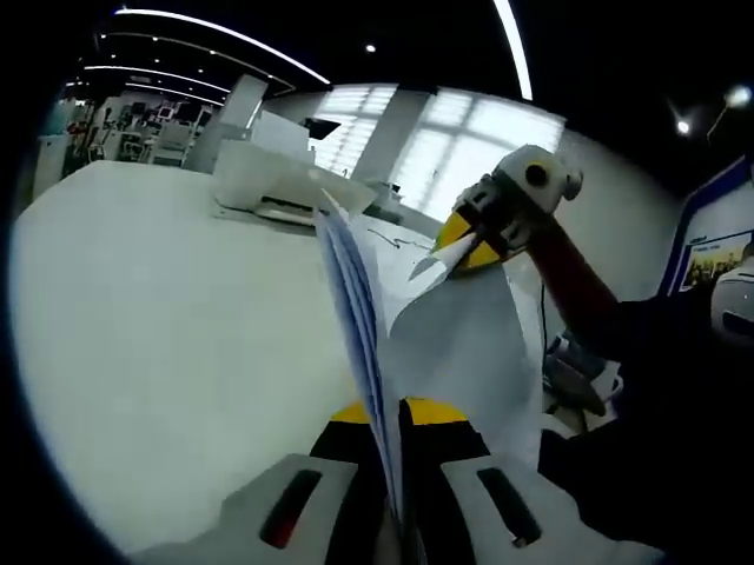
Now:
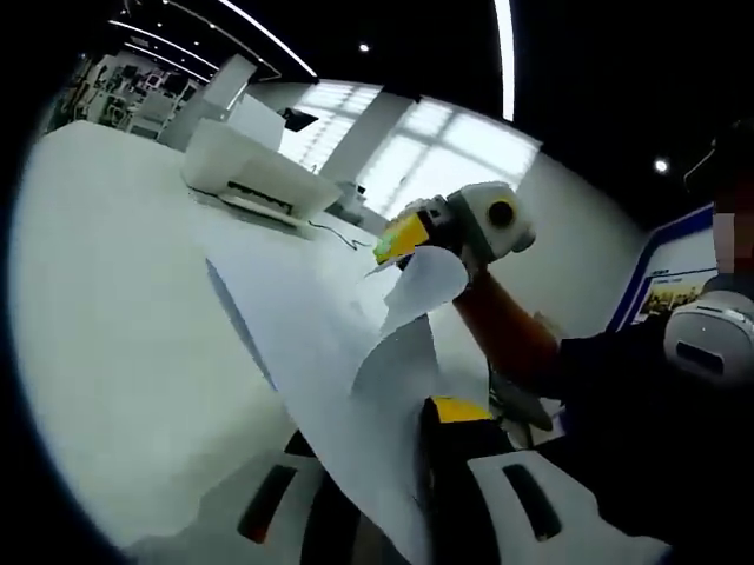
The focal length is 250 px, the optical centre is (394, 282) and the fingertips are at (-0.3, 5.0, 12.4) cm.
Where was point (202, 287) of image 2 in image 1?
[242, 299]
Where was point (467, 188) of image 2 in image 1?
[503, 161]
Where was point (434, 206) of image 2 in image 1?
[481, 188]
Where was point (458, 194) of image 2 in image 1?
[499, 169]
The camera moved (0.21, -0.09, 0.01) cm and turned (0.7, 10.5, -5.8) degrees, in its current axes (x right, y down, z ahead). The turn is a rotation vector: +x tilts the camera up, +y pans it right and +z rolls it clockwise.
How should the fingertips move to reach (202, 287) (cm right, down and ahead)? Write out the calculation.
Match in image 1: (242, 299)
Lens distortion: too large to triangulate
Estimated depth ≈ 17.8 cm
Right of the camera ≈ -17.6 cm
Down from the camera ≈ 0.5 cm
Offset = (right, down, depth) − fingertips = (-17.6, 0.5, 17.8) − (-0.3, 5.0, 12.4) = (-17.3, -4.5, 5.4) cm
Between the fingers? no
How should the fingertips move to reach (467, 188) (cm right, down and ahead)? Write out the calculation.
Match in image 1: (503, 161)
Lens distortion: too large to triangulate
Estimated depth ≈ 21.6 cm
Right of the camera ≈ 6.9 cm
Down from the camera ≈ -8.8 cm
Offset = (right, down, depth) − fingertips = (6.9, -8.8, 21.6) − (-0.3, 5.0, 12.4) = (7.2, -13.8, 9.2) cm
Between the fingers? no
